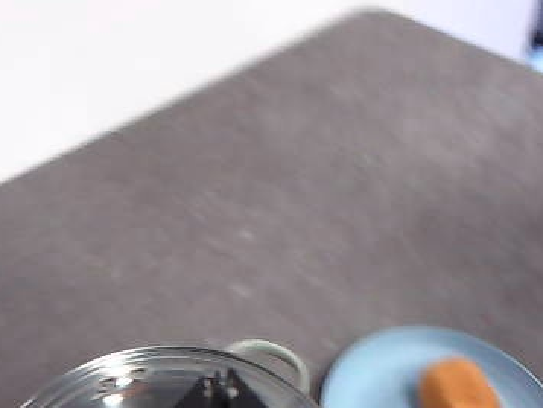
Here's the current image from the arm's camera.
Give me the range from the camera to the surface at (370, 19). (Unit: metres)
1.197 m
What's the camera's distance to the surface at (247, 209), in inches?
32.1 in
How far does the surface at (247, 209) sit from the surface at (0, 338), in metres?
0.312 m
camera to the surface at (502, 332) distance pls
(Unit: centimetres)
67.6 cm
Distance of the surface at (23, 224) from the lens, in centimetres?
78.8 cm
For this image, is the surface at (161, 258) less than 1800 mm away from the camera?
yes
